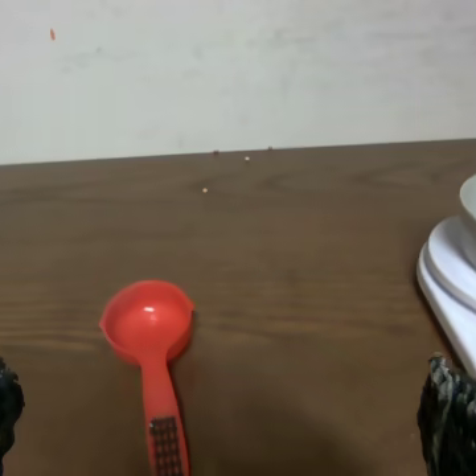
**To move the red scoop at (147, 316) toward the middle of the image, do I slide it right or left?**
right

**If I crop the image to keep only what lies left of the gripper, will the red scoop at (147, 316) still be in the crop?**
yes

